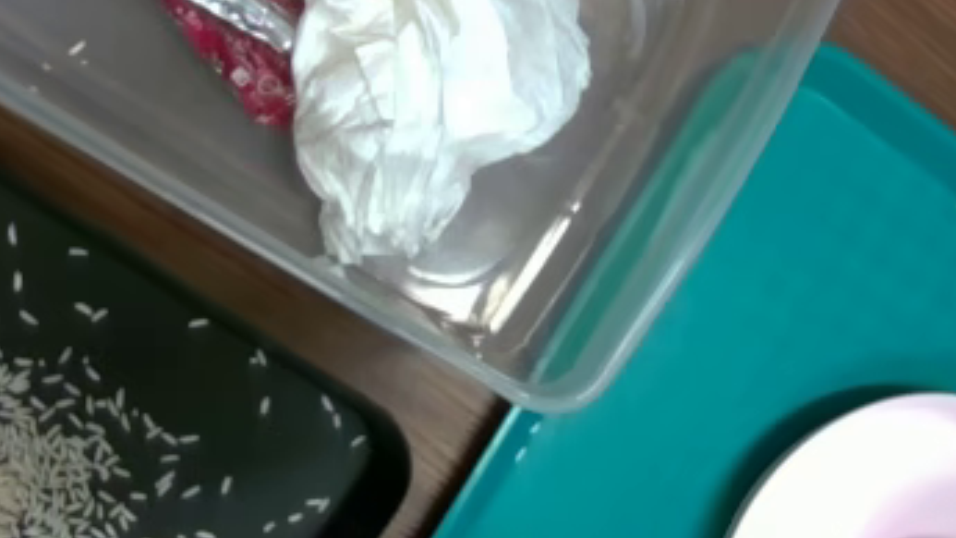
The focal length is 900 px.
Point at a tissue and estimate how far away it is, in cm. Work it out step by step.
Position in the image: (439, 45)
Opposite edges: (297, 38), (586, 38)
Size in pixels = 586 - 297 = 289 px
Real size ≈ 10.0 cm
Depth = focal length * real size / size in pixels = 900 * 10.0 / 289 = 31.1 cm
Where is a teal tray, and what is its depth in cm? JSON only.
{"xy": [893, 275], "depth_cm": 38.5}
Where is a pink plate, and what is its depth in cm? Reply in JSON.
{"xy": [929, 483], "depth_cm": 38.5}
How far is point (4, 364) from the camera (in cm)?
31.8
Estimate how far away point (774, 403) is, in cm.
37.8
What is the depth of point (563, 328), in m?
0.347
